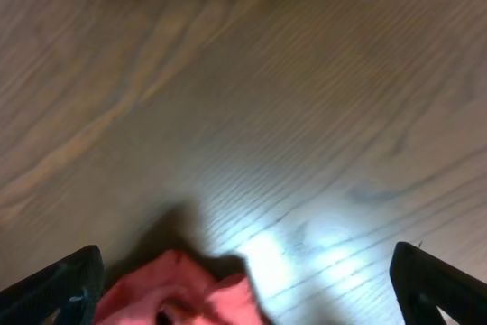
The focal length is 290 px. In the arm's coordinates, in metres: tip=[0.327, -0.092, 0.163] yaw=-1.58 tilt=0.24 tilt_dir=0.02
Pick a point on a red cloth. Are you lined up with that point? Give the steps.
Red cloth: at (171, 288)
Spot straight below the gripper: (247, 163)
Error right in the picture ≈ -0.069 m
Error up in the picture ≈ -0.113 m
Picture right, in the arm's axes = (cos(yaw), sin(yaw)) = (cos(-1.58), sin(-1.58)) = (-0.009, -1.000)
Picture up, in the arm's axes = (-sin(yaw), cos(yaw)) = (1.000, -0.009)
Move = error right · picture right + error up · picture up = -0.069 · (-0.009, -1.000) + (-0.113) · (1.000, -0.009) = (-0.112, 0.070) m
New position = tip + move = (0.327, -0.092) + (-0.112, 0.070) = (0.215, -0.022) m
Length of the move = √((-0.112)² + 0.070²) = 0.132 m
Lined up (within 0.02 m)? 0.132 ≥ 0.02, so no
